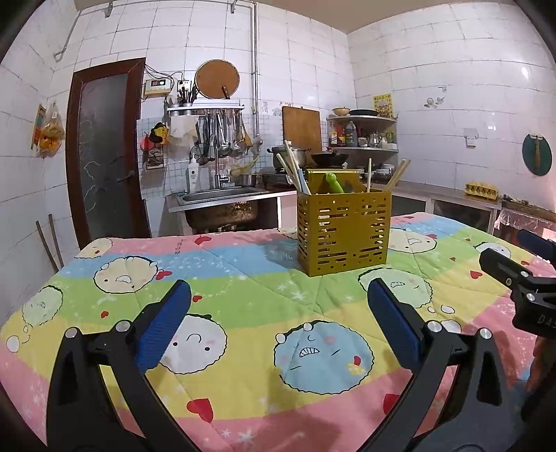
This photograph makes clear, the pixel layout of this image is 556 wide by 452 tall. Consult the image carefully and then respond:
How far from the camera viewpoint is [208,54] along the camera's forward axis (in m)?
1.293

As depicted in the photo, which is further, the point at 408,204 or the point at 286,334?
the point at 408,204

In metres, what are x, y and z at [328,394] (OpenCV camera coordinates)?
(0.042, 0.144, 0.132)

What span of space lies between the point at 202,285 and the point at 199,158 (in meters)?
1.356

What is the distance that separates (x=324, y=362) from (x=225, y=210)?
106.9cm

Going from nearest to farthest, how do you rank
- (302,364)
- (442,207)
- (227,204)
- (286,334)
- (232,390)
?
(232,390), (302,364), (286,334), (227,204), (442,207)

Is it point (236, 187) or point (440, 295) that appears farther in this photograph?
point (236, 187)

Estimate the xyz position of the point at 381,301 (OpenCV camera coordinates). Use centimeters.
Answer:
(5.1, 3.9, 9.2)

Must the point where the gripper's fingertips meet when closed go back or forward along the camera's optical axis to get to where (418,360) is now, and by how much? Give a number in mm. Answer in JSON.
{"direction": "back", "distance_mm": 79}

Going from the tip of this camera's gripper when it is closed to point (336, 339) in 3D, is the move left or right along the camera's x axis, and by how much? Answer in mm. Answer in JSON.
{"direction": "right", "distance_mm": 61}

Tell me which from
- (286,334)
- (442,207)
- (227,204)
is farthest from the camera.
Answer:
(442,207)

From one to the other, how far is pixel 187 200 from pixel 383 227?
109.9cm

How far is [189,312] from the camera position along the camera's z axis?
0.794 ft

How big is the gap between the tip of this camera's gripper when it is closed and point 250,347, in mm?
116

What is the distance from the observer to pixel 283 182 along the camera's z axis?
137.9 centimetres

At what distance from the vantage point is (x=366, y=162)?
7.388 ft

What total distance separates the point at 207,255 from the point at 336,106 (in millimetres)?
2251

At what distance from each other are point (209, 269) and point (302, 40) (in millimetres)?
2429

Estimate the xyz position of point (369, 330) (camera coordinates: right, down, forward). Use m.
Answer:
(0.102, 0.121, 0.202)

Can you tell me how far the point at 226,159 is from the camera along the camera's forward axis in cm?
156.1

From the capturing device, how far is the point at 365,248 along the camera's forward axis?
0.339m

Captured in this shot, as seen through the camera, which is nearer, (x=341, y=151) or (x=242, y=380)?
(x=242, y=380)

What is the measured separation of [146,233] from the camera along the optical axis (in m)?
1.413

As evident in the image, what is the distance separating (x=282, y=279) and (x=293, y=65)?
2.121m

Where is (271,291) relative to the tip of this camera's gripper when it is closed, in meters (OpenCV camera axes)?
(-0.009, 0.065, 0.162)

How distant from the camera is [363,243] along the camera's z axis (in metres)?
0.336

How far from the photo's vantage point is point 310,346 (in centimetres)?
19.1
